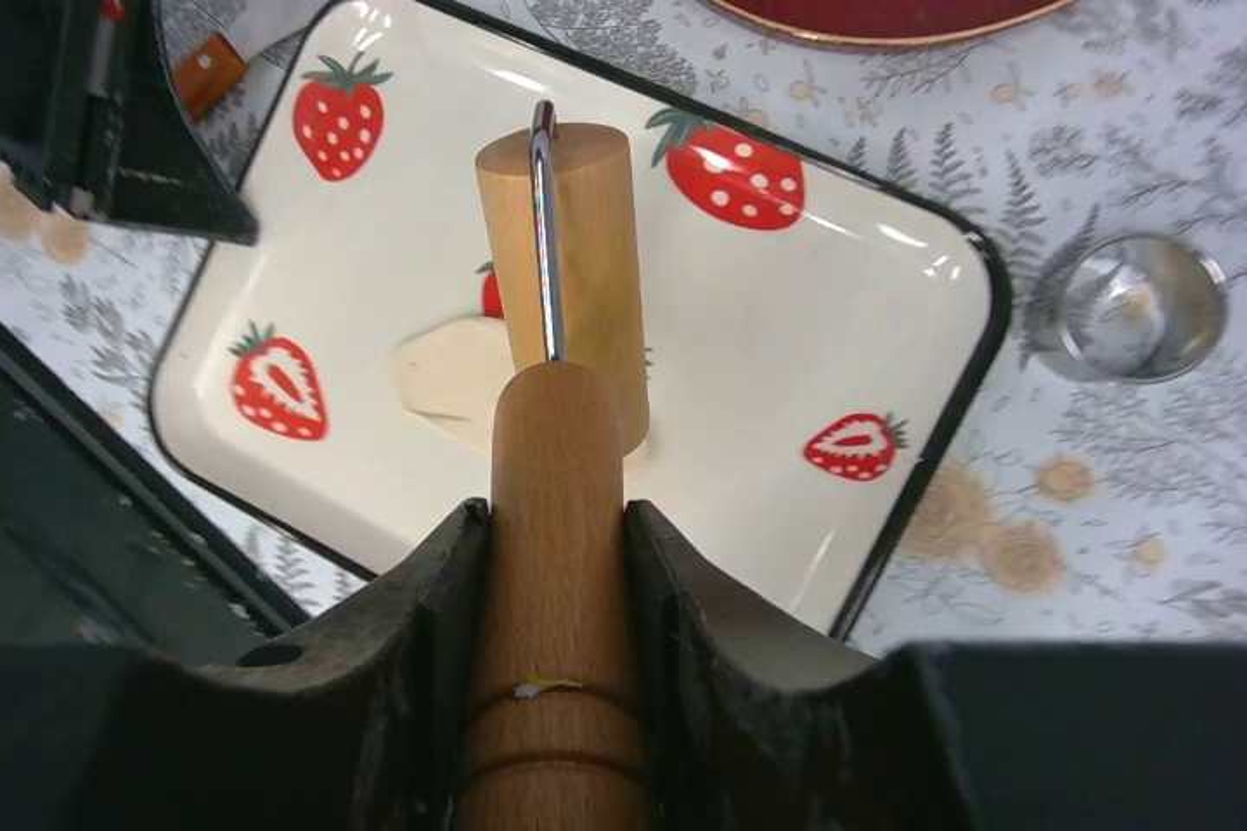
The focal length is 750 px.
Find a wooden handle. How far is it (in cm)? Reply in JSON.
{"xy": [556, 762], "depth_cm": 9.8}
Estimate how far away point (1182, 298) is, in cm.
30.3
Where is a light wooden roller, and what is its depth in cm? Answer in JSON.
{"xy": [601, 328], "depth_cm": 20.5}
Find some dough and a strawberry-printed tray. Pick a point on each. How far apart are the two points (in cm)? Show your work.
Dough: at (454, 362), depth ≈ 36.5 cm
Strawberry-printed tray: at (827, 289), depth ≈ 33.9 cm
Offset across the image ≈ 17.5 cm
Depth offset = 36.5 − 33.9 = 2.6 cm
Total distance = √(offset across the image² + depth offset²) = √(17.5² + 2.6²) = 17.7 cm
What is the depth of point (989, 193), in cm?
33.2
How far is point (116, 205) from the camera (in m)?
0.321
